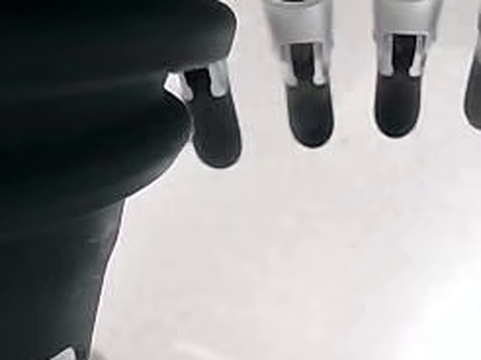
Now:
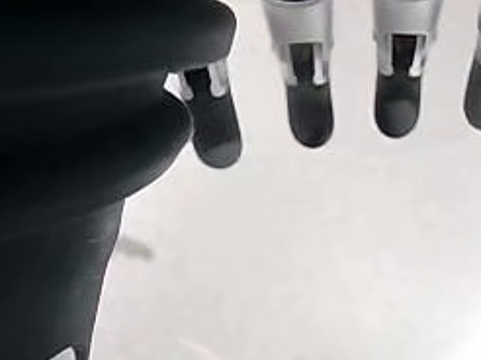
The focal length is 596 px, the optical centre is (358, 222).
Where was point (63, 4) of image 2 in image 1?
on the gripper
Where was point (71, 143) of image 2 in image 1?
on the gripper
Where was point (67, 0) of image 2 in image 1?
on the gripper
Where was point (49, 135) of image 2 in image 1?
on the gripper
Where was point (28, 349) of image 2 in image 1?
on the gripper
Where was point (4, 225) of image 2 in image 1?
on the gripper
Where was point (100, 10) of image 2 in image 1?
on the gripper
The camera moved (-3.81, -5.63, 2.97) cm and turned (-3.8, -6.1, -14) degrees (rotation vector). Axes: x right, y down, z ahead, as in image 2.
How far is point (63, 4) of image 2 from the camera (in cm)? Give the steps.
In image 1: it moves with the camera, so can't triangulate
Depth by eye ≈ 4.6 cm
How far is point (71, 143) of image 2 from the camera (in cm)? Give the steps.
In image 1: it moves with the camera, so can't triangulate
Depth by eye ≈ 5.3 cm
